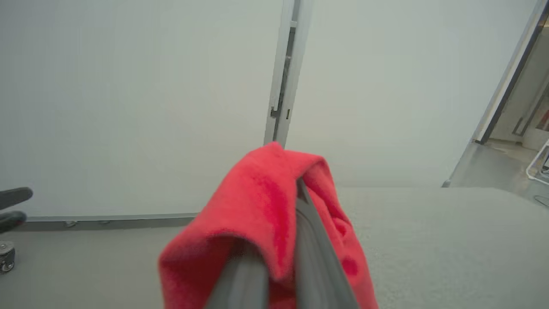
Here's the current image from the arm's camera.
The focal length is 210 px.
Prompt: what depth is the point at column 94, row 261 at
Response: Roughly 62.1cm.

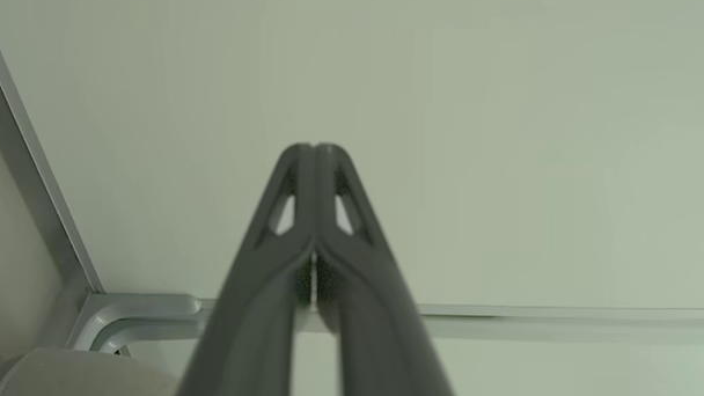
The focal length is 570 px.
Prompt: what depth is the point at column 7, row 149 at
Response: Roughly 76.1cm.

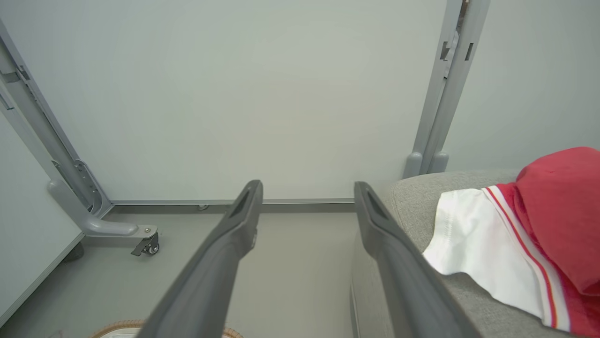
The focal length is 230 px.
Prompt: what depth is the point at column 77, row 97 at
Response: Roughly 55.2cm.

